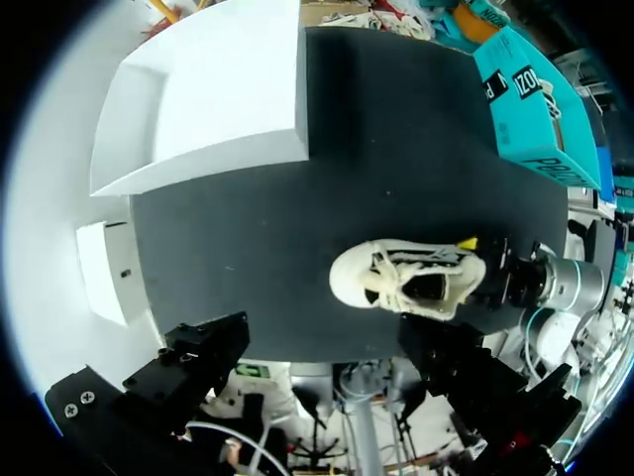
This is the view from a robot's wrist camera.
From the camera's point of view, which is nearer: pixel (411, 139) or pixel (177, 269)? pixel (411, 139)
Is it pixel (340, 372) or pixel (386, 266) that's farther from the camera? pixel (340, 372)
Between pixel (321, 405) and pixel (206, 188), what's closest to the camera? pixel (206, 188)
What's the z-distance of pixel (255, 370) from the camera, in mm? approx. 1266 millimeters
